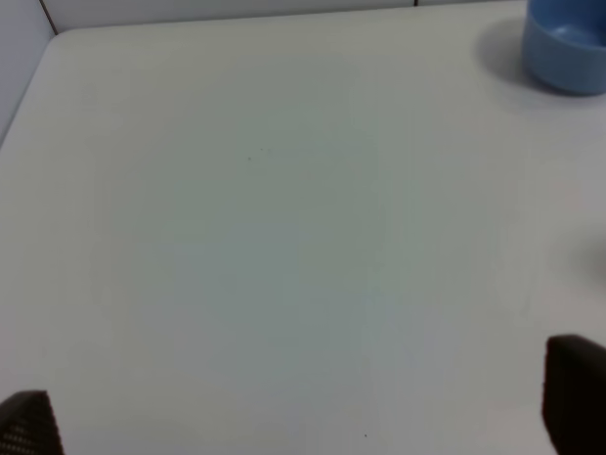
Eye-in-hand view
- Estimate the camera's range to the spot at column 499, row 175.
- 0.501 m
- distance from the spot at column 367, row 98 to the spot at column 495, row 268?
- 0.223 m
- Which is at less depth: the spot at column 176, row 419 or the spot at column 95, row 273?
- The spot at column 176, row 419
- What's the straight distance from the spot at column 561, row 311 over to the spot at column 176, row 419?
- 0.267 m
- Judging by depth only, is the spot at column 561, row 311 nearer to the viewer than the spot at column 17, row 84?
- Yes
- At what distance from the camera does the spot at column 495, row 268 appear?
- 0.440 m
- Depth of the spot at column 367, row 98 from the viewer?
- 0.579 m
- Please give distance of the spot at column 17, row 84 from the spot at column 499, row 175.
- 0.475 m
